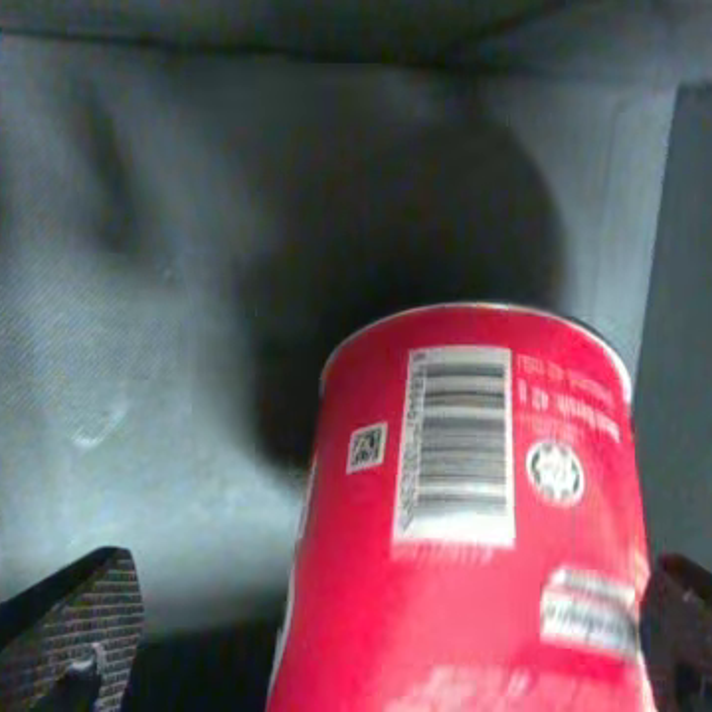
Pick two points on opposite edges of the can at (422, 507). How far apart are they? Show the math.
Actual size ≈ 5.8 cm
Opposite edges: (305, 507), (639, 507)
Size in the image = 639 - 305 = 334 px
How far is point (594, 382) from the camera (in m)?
0.12
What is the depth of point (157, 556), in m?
0.16
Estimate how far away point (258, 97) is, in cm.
13.8
